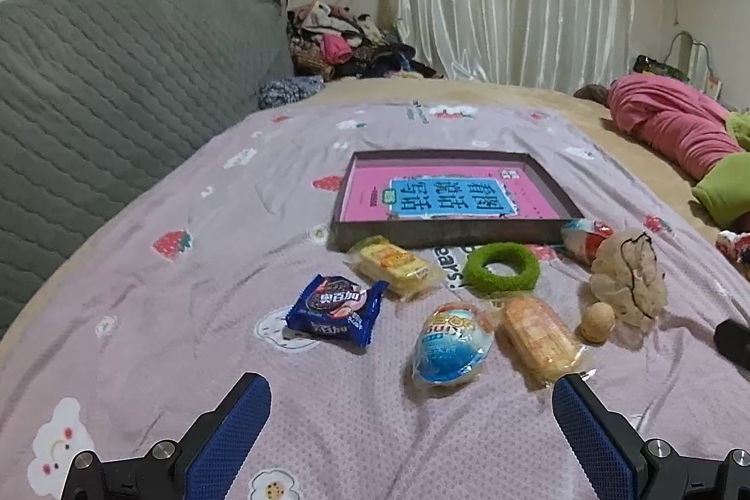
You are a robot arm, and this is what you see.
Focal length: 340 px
Where should a text box go to avoid covering the beige scrunchie, right or left?
Left
After a horizontal flip of the image, would the beige scrunchie sit on the right side of the blue cookie packet @ (335,315)?
No
Pulling a string tight with the blue cookie packet @ (335,315) as the anchor and the blue egg-shaped sweet as the far end, which way does it stretch in the image, left or right?
Right
Suppose the image is cut down the middle and the two halves trade places. Would the walnut then sit in the right-hand half?
No
Which is nearer to bumping into the bottom border of the picture: the walnut or the red-white packet @ (582,237)?
The walnut
If you cut the photo in half but wanted to keep the walnut, which half would you keep, right or left?
Right
